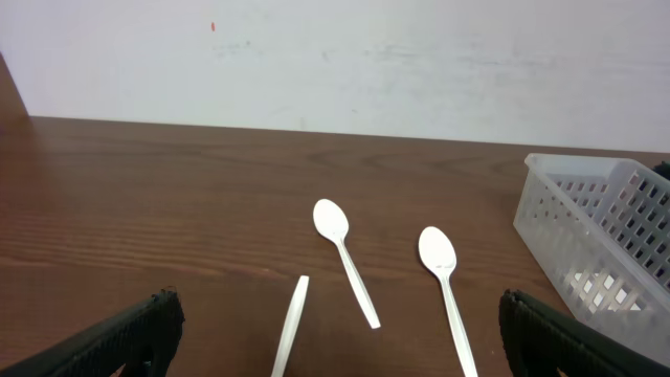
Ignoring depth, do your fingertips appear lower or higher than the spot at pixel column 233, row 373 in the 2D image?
The fingertips are higher in the 2D image.
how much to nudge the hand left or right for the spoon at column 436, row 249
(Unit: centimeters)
Laterally, the spoon at column 436, row 249 lies away from the gripper tips by 10.3 centimeters right.
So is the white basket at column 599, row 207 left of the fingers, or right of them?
In the photo, the white basket at column 599, row 207 is found to the right of the gripper.
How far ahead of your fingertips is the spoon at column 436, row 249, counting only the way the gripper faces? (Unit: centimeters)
Looking down the gripper's axis, the fingertips are behind the spoon at column 436, row 249 by 22.0 centimeters.
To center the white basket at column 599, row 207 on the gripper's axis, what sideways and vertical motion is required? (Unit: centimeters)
Aligning the claw with the white basket at column 599, row 207 in the gripper's frame takes 30.9 centimeters right and 12.2 centimeters down.
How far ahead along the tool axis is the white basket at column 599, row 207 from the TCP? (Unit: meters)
The approach depth from the fingertips to the white basket at column 599, row 207 is about 0.277 meters.
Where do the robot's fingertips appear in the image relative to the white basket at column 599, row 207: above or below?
In the image, the robot's fingertips are below the white basket at column 599, row 207.
